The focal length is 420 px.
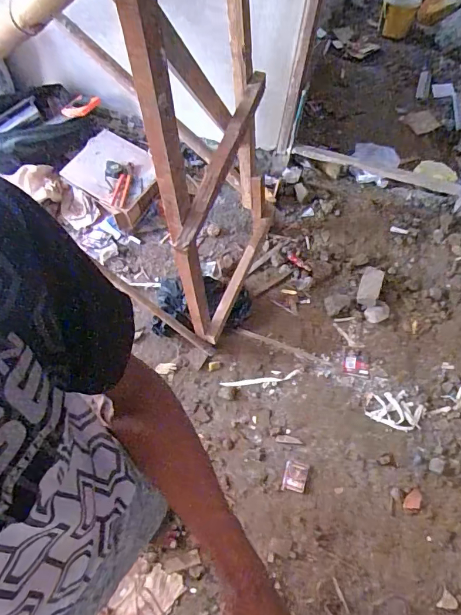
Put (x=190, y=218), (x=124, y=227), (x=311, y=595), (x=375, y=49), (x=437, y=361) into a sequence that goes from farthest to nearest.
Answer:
(x=375, y=49) → (x=124, y=227) → (x=437, y=361) → (x=311, y=595) → (x=190, y=218)

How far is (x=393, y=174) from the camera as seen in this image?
5.753 ft

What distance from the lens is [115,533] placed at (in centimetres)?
46.0

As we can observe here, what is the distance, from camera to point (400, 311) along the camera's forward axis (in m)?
1.591

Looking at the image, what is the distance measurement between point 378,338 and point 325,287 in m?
0.280

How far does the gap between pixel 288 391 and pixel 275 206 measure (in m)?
0.769

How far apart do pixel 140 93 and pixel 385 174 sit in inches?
52.86

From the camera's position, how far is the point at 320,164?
1.766 meters

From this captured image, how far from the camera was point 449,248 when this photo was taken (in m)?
1.705

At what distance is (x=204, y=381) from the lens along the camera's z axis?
148.9 centimetres

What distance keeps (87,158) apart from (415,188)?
1364 millimetres

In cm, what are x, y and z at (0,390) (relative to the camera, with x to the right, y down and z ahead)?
(-13.0, 4.7, 23.5)

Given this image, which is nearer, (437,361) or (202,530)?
(202,530)

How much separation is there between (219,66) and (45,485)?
5.412 ft

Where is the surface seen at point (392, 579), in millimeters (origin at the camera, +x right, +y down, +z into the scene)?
(480, 807, 1238)

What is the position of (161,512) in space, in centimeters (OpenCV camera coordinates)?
(-8.5, 25.2, 51.3)

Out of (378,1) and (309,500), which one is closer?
(309,500)

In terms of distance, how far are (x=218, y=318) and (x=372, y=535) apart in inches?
31.93

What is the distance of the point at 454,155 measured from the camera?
1.916m

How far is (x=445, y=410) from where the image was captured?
143.6 cm

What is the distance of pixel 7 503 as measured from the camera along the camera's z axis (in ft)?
0.800

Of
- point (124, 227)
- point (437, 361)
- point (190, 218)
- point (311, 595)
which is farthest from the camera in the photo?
point (124, 227)

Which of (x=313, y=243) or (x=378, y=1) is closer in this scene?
(x=313, y=243)
